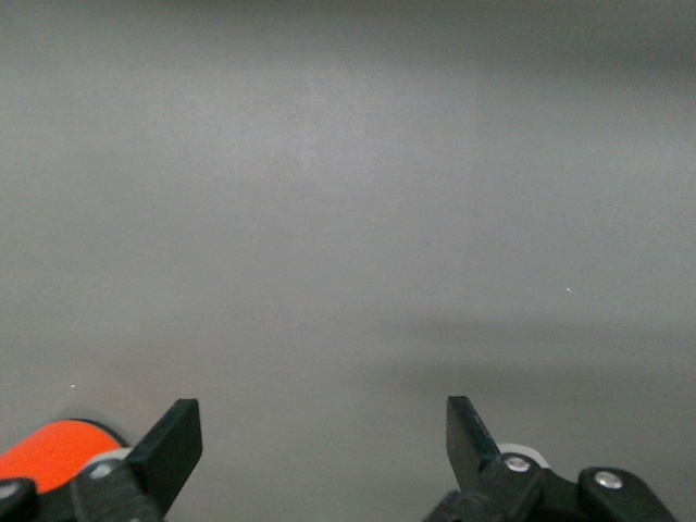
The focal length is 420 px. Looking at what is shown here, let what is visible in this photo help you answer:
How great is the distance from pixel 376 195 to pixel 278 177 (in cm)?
13.2

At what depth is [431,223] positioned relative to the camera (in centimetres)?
54.9

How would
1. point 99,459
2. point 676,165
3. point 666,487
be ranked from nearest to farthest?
1. point 99,459
2. point 676,165
3. point 666,487

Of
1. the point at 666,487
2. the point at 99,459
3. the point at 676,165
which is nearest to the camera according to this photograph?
the point at 99,459

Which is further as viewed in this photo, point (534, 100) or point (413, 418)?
point (413, 418)

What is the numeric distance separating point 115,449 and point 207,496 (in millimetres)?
152

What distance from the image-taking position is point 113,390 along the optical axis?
0.63 metres

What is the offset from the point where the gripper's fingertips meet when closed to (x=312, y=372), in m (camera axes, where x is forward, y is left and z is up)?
(0.427, 0.044, -0.087)

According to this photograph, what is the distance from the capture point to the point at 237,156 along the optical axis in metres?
0.56

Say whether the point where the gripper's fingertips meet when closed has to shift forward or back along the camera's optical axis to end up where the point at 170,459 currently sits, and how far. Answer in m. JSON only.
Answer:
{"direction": "back", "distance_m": 0.038}

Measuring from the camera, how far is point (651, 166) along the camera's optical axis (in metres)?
0.51

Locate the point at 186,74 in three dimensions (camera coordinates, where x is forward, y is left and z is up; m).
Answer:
(0.556, 0.219, 0.254)

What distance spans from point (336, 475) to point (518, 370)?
11.75 inches

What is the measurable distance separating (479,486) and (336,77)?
1.734 feet

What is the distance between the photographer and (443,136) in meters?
0.53

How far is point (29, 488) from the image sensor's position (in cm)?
9.7

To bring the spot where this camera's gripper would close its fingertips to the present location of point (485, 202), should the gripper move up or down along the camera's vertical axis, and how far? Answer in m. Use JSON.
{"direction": "up", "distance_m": 0.143}

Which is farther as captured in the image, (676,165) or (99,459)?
(676,165)

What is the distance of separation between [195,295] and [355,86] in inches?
14.06

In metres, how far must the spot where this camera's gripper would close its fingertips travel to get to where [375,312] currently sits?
0.41

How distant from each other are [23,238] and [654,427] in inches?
36.13

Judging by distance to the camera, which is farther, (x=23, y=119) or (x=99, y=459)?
(x=23, y=119)

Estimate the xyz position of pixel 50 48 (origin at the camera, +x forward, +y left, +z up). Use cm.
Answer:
(56.9, 40.9, 29.6)

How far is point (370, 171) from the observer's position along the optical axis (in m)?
0.55

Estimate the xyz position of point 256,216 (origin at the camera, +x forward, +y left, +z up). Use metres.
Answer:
(0.571, 0.129, 0.066)

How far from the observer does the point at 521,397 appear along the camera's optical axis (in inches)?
22.25

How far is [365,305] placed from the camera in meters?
0.57
